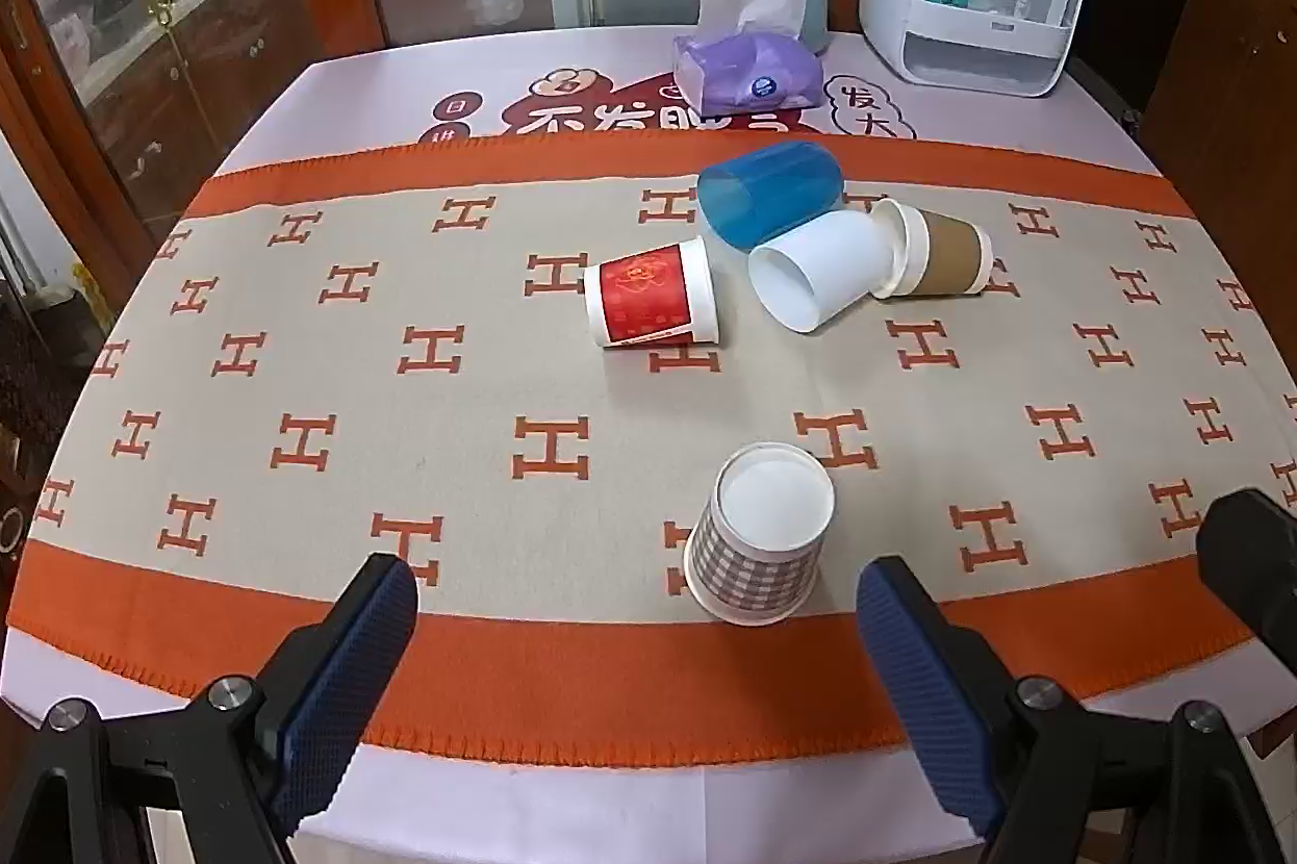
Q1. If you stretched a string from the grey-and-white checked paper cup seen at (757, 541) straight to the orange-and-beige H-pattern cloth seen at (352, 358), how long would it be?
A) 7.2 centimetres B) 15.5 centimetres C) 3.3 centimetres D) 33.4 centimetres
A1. D

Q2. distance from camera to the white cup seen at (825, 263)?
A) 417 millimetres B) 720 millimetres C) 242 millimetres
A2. A

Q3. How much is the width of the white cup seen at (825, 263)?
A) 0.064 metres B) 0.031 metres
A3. A

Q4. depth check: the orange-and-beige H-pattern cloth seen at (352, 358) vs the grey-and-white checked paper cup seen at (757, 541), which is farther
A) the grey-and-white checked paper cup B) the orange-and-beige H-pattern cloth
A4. B

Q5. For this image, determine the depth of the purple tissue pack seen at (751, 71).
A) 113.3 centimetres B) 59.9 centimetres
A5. B

